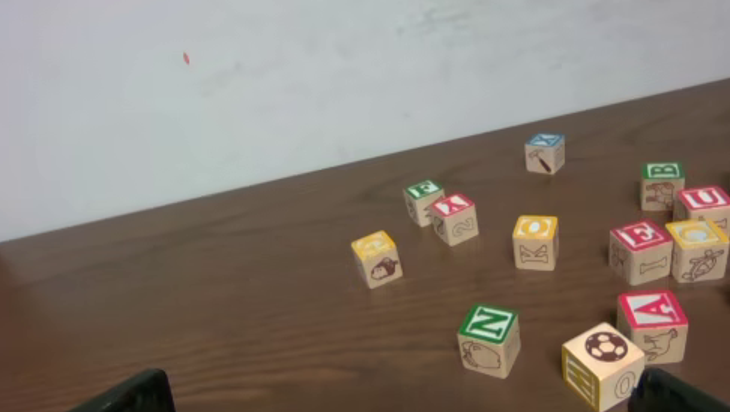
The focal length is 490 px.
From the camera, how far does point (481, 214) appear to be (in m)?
0.448

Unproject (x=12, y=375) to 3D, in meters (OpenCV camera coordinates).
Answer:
(-0.288, 0.139, 0.411)

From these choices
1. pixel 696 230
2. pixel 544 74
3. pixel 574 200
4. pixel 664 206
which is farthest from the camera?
pixel 544 74

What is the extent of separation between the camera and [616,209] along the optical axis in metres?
0.401

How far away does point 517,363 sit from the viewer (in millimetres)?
291

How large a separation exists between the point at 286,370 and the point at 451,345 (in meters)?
0.115

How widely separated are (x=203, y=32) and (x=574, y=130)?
43.3 centimetres

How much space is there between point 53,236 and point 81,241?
6.8 cm

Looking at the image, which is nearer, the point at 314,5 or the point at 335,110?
the point at 314,5

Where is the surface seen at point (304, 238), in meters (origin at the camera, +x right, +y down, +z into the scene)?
(-0.059, 0.033, 0.490)

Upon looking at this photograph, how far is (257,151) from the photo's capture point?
2.033 feet

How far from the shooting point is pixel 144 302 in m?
0.457

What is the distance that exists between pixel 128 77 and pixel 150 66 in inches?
1.19

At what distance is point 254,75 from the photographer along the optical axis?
1.897 feet

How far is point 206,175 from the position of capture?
2.081 feet

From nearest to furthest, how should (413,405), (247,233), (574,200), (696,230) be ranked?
(413,405) < (696,230) < (574,200) < (247,233)

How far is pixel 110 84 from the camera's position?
584mm

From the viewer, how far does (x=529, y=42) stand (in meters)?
0.559

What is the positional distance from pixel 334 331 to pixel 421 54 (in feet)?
1.144

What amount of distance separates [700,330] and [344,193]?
37.0 centimetres

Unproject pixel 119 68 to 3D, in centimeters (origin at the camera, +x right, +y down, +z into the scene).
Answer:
(-27.7, -15.5, 57.5)

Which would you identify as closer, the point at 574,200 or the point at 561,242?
the point at 561,242
